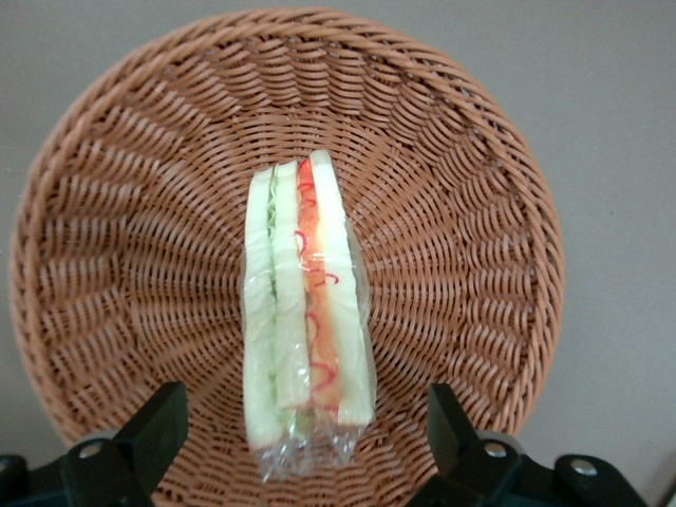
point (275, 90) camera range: 23.4cm.
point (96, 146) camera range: 21.4cm.
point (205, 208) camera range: 25.2cm.
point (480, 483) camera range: 9.2cm.
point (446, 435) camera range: 12.1cm.
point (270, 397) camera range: 14.7cm.
